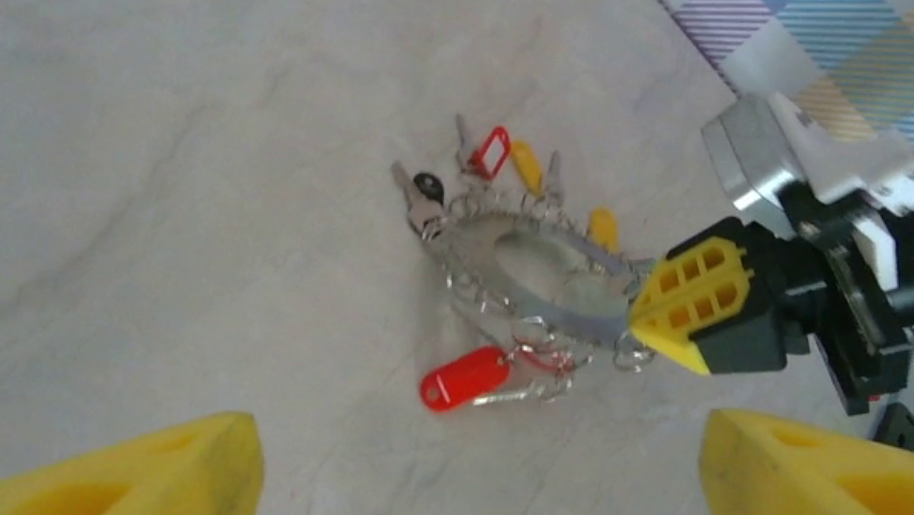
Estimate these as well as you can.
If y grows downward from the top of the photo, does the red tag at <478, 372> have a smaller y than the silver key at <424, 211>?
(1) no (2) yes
(1)

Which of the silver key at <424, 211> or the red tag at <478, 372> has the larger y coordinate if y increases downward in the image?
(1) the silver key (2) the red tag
(2)

